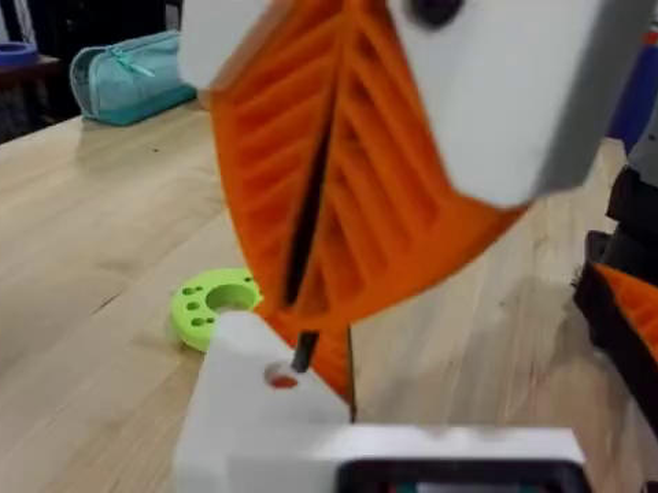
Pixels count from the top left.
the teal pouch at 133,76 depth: 0.67 meters.
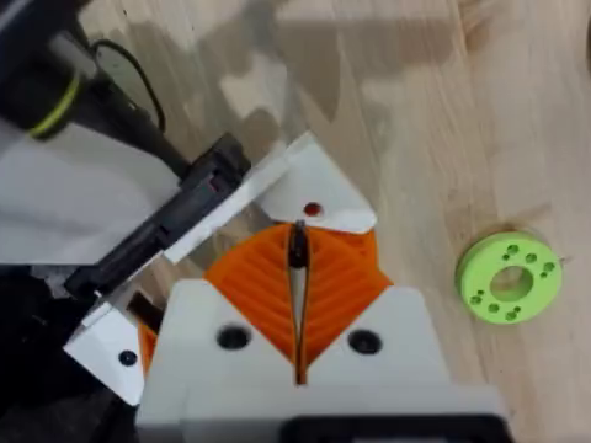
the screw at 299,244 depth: 0.16 meters.
